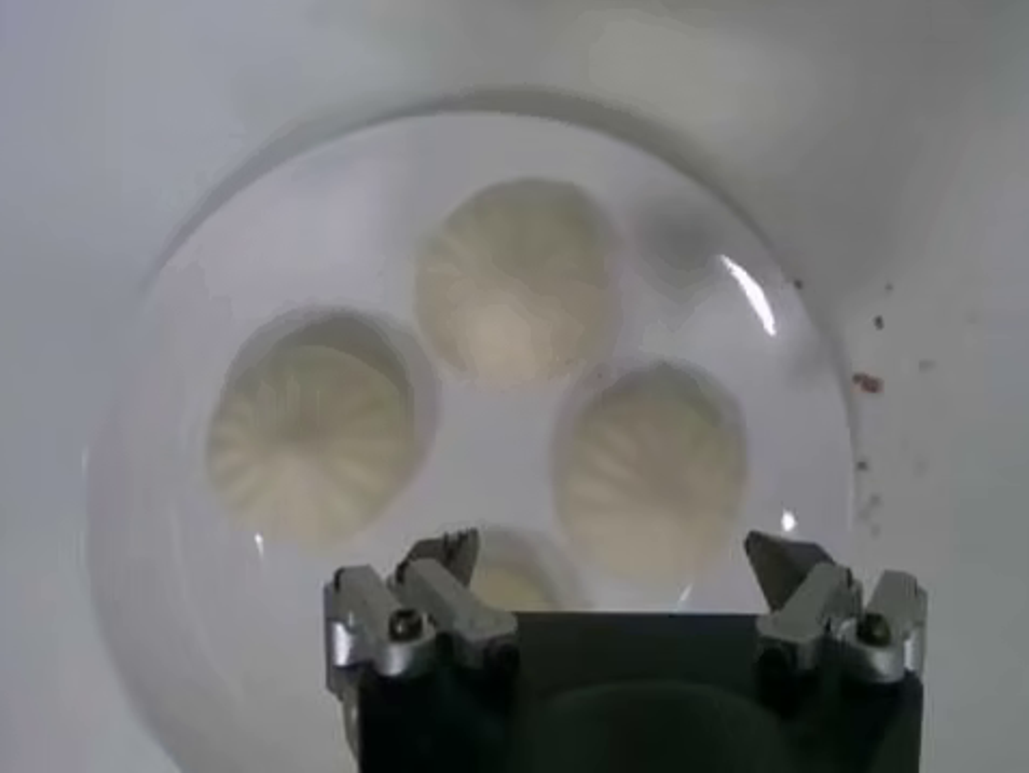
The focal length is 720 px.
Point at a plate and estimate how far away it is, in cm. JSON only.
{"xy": [303, 249], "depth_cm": 28.7}
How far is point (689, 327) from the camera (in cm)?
31.7
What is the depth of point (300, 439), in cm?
26.3
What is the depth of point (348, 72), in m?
0.307
